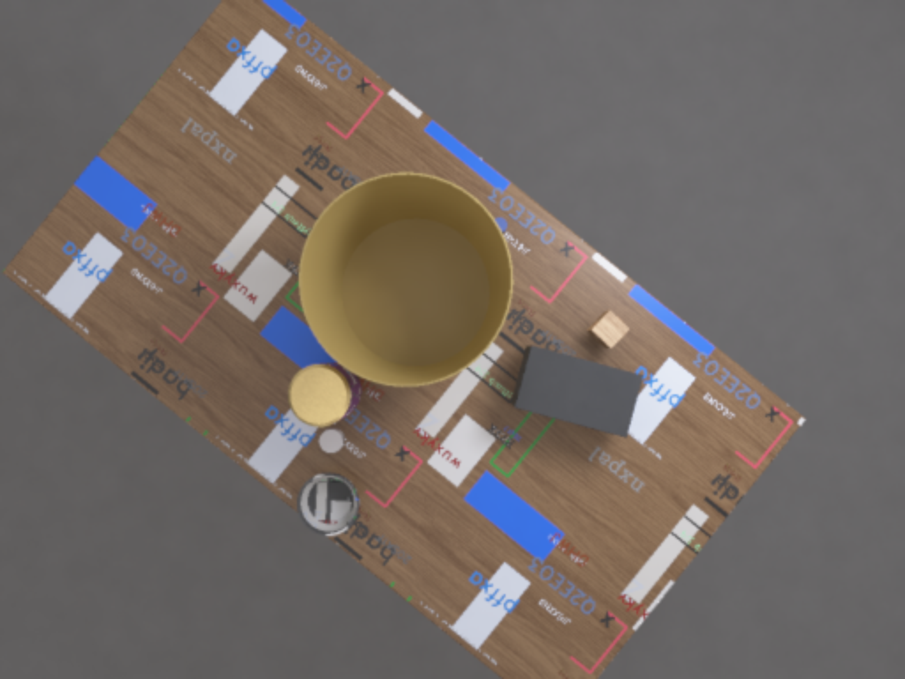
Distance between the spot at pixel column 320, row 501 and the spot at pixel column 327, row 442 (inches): 3
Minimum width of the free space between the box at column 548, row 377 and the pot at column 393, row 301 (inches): 2
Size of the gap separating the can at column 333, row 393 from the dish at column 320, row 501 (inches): 3
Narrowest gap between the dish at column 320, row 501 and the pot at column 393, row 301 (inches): 6
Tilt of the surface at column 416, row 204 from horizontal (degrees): 84
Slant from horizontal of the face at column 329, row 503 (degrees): 0
